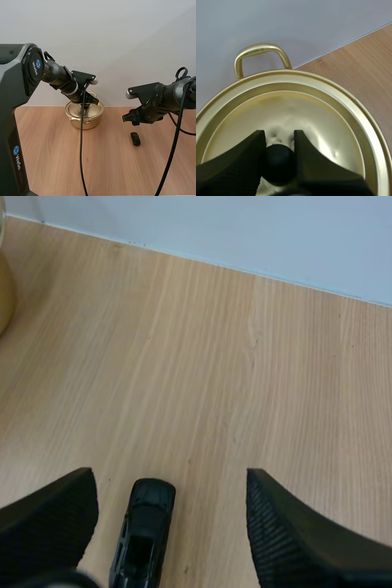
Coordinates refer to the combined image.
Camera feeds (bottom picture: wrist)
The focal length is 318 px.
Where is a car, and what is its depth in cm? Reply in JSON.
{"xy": [143, 531], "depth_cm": 17.5}
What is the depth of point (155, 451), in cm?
21.7
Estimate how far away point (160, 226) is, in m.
0.271
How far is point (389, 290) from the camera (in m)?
0.284
